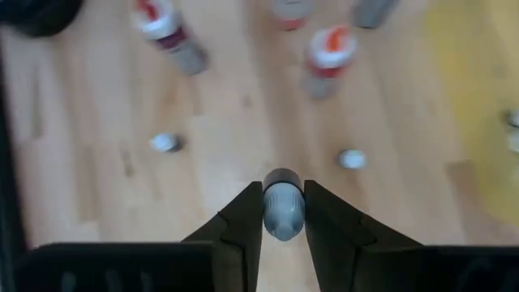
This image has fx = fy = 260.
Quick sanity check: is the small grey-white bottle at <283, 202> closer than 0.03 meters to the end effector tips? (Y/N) Y
